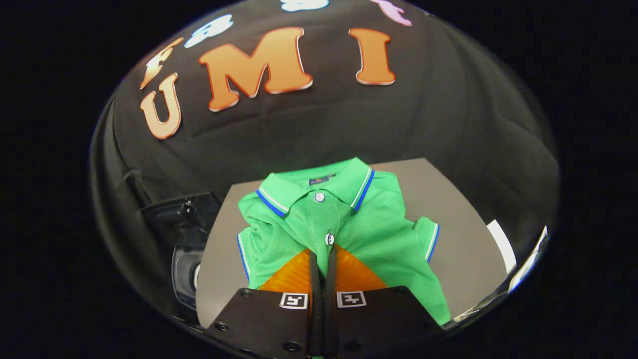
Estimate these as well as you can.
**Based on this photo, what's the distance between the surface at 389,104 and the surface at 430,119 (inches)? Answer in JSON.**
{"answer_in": 10.1}

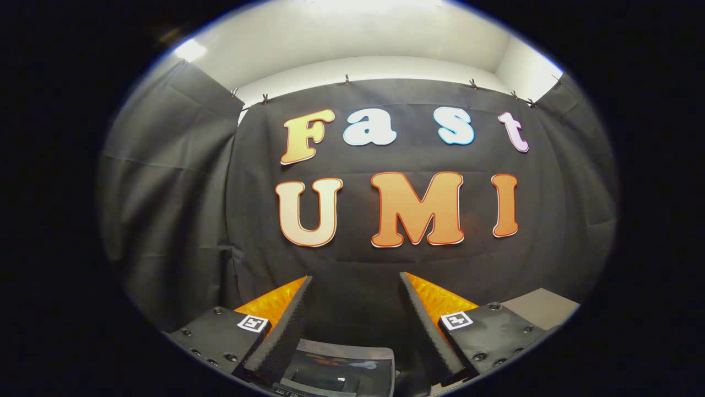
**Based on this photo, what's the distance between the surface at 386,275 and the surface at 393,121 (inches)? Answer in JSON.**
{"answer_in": 25.2}

